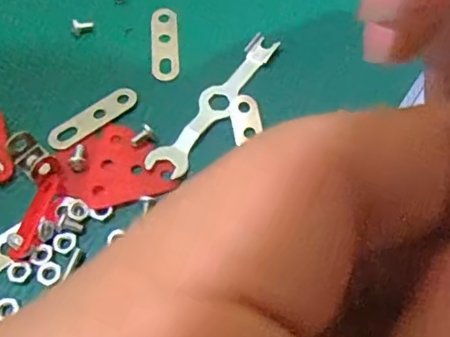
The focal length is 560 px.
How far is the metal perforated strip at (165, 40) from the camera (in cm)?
21.2
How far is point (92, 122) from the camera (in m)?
0.193
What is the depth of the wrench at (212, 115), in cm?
20.0
